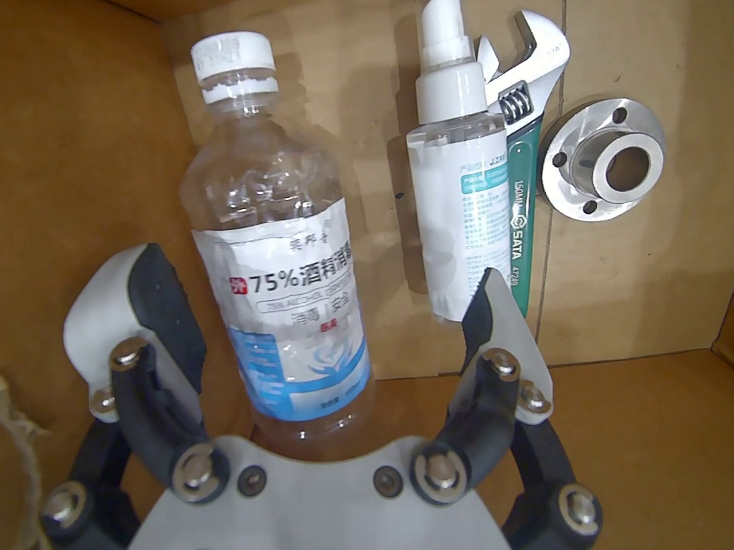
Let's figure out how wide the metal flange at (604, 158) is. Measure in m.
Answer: 0.063 m
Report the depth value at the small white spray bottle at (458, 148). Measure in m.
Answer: 0.137 m
